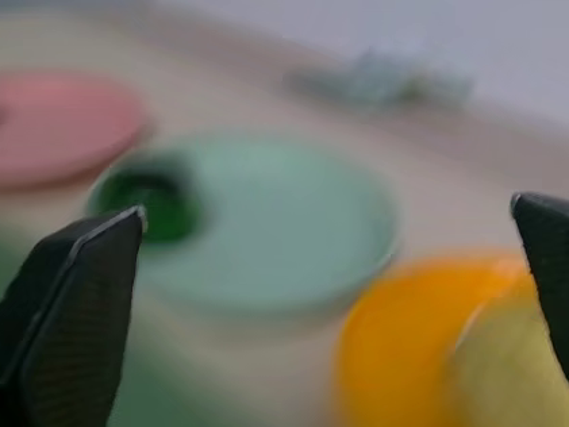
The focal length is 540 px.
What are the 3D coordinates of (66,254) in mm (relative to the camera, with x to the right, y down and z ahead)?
(-29, 5, 71)

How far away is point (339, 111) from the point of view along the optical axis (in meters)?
0.54

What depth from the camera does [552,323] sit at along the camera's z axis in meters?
0.09

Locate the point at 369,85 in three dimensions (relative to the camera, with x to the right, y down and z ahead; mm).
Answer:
(90, -136, 562)

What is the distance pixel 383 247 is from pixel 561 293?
0.747 feet

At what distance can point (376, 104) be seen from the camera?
0.57 metres

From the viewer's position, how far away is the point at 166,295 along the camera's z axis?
11.25 inches

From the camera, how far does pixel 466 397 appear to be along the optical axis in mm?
217

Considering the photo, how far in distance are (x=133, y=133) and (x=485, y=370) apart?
1.020ft

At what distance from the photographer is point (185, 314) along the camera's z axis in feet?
0.92

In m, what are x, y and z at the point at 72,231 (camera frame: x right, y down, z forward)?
(-0.031, 0.003, 0.078)

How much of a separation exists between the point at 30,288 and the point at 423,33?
0.62 m

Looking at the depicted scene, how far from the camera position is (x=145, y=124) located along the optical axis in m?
0.42

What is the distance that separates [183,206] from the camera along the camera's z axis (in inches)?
12.08

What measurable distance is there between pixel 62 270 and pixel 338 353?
19.8cm

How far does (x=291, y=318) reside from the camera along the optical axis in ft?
0.92
